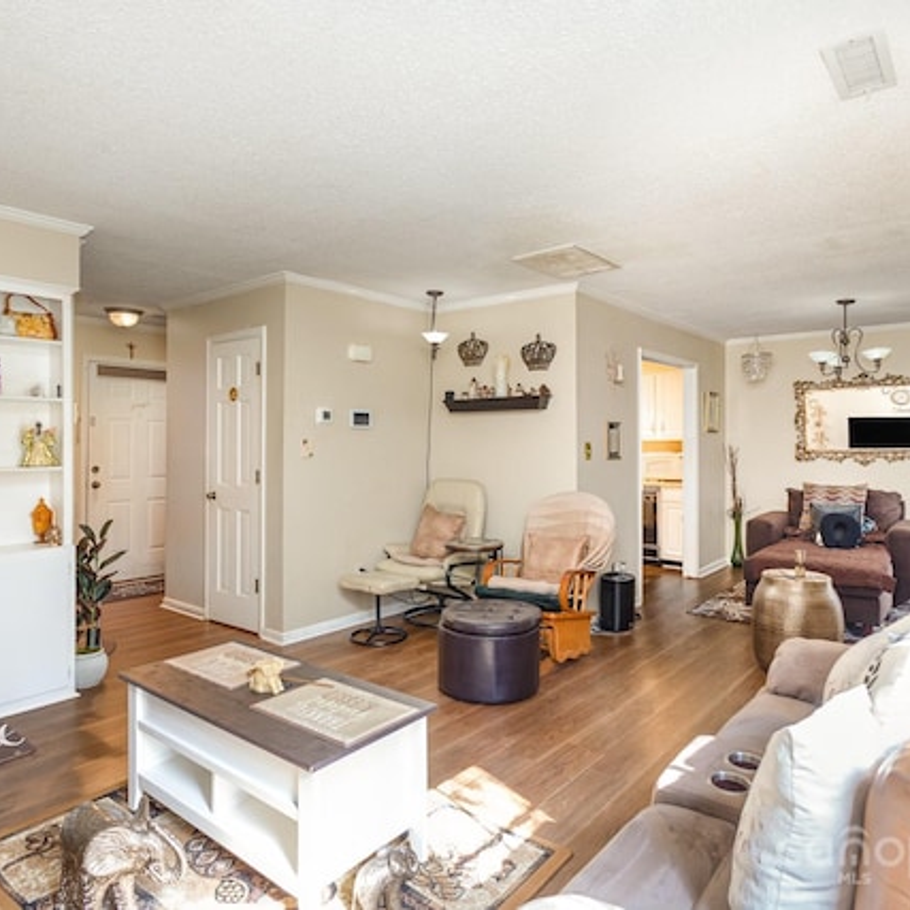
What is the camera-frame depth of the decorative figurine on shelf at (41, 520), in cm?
355.9
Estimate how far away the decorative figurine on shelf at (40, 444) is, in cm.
352.5
